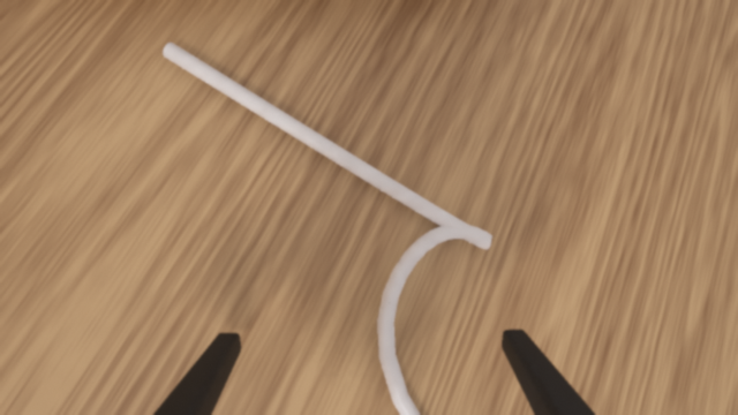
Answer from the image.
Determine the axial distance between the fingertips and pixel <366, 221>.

Roughly 0.038m.

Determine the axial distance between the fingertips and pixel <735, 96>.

Roughly 0.113m.

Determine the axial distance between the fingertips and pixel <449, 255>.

Roughly 0.038m.

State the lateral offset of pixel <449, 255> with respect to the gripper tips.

0.032m to the right.

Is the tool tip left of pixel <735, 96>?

Yes.

